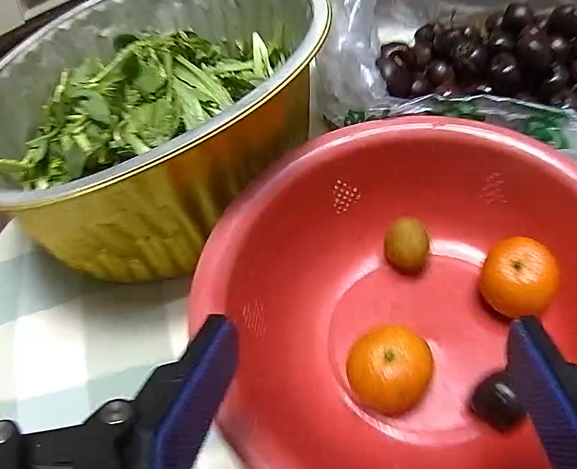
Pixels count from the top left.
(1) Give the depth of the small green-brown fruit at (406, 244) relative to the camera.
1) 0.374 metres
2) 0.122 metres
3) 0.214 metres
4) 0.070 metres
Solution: 3
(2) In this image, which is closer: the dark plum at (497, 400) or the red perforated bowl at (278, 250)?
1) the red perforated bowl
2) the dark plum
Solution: 2
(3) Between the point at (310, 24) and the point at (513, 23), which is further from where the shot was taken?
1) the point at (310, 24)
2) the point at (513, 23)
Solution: 2
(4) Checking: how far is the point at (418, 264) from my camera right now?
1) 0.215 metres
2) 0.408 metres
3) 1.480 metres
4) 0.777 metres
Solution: 1
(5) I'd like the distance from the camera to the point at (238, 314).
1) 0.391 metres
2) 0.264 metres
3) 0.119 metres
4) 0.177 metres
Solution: 4
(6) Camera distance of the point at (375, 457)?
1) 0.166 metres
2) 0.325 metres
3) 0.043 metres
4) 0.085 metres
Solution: 1
